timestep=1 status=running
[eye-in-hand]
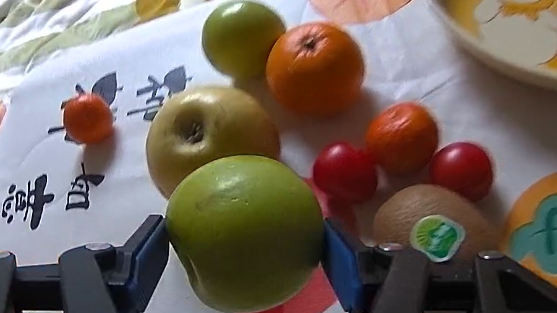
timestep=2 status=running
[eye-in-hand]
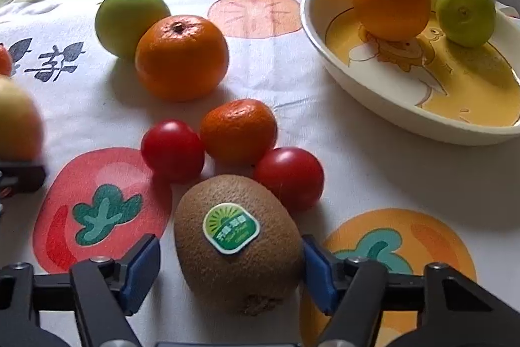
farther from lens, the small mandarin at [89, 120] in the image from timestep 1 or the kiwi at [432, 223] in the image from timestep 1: The small mandarin.
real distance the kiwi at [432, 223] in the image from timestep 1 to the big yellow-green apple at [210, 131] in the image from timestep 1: 11.4 cm.
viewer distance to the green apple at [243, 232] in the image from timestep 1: 11.8 cm.
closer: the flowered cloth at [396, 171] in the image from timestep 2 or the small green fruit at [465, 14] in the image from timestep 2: The flowered cloth.
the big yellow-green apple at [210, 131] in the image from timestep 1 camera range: 22.8 cm.
